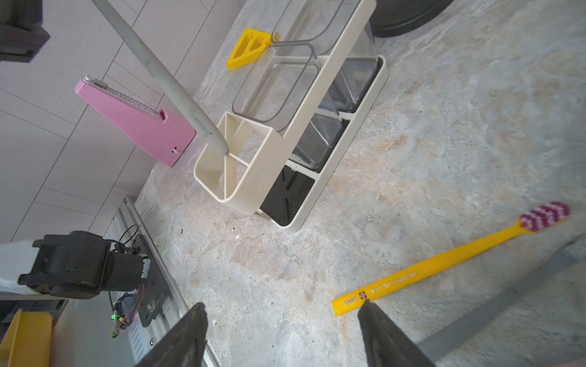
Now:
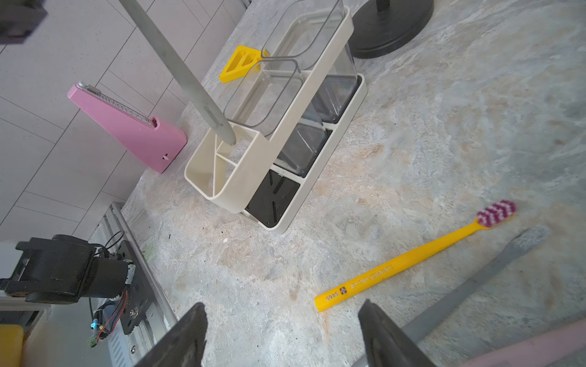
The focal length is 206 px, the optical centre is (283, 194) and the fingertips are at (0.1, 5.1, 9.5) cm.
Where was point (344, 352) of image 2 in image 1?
[363, 358]
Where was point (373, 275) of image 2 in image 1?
[397, 279]
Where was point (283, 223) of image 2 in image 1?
[297, 221]
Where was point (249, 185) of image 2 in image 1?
[262, 186]
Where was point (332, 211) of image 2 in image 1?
[349, 208]
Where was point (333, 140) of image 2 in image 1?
[350, 131]
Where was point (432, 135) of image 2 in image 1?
[464, 124]
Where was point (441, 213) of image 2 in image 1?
[474, 214]
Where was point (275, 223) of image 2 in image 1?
[288, 221]
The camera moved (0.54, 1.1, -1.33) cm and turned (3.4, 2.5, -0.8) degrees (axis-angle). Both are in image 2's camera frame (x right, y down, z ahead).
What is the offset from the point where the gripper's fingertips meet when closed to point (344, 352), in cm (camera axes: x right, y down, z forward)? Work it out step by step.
Same point in image 1: (363, 358)
Lens distortion: small
With the camera's turn undone = (363, 358) rotated by (-3.4, -2.5, 0.8) degrees = (354, 377)
Disparity in y = 377 - 352 = 25 px
Pixels from centre = 377 - 194 = 183 px
Depth = (focal length * move down - pixels from centre * move ahead) / disparity = (206 * 1.1 - 183 * (-1.33)) / 25 = (226.6 - (-243.39)) / 25 = 469.99 / 25 = 18.8 cm
Right of the camera: about 5.6 cm
Down from the camera: about 13.4 cm
Offset = (right, down, depth) - fingertips = (5.6, 13.4, 18.8) - (0.1, 5.1, 9.5) = (5.5, 8.3, 9.3) cm
Between the fingers? no
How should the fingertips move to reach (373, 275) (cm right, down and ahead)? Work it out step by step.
Same point in image 1: (397, 279)
Lens distortion: small
With the camera's turn undone = (397, 279) rotated by (-3.4, -2.5, 0.8) degrees = (387, 293)
Disparity in y = 293 - 275 = 18 px
Pixels from centre = 293 - 194 = 99 px
Depth = (focal length * move down - pixels from centre * move ahead) / disparity = (206 * 1.1 - 99 * (-1.33)) / 18 = (226.6 - (-131.67)) / 18 = 358.27 / 18 = 19.9 cm
Right of the camera: about 8.7 cm
Down from the camera: about 7.3 cm
Offset = (right, down, depth) - fingertips = (8.7, 7.3, 19.9) - (0.1, 5.1, 9.5) = (8.6, 2.2, 10.4) cm
Between the fingers? no
